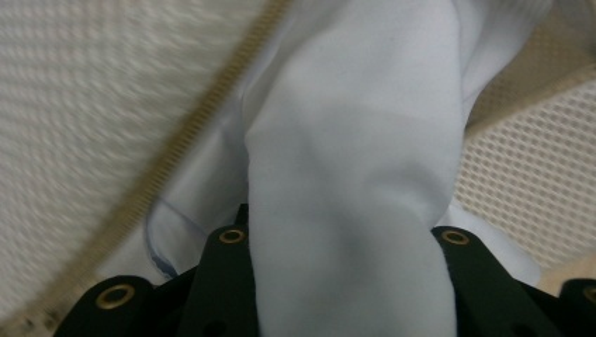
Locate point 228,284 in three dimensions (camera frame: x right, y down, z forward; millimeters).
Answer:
(-14, 24, 63)

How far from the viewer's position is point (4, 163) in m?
0.164

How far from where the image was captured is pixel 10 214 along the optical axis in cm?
16.0

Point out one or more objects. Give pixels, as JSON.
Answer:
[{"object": "bunched-up pale blue cloth", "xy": [352, 174]}]

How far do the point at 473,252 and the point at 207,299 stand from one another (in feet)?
0.197

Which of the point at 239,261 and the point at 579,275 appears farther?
the point at 579,275

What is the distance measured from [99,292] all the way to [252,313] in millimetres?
32

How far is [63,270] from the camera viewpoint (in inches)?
6.00

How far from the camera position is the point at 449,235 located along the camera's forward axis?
79mm

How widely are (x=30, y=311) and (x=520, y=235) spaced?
0.248m

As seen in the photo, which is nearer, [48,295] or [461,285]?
[461,285]

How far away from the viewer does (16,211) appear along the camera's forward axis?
0.160 m

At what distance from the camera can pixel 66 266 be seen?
0.501 ft

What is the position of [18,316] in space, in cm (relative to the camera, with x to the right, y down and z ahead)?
(-13.7, 7.3, 14.9)

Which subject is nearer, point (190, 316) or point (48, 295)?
point (190, 316)

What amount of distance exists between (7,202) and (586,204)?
0.997 ft

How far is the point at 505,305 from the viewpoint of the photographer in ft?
0.181

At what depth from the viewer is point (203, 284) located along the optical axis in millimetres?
62
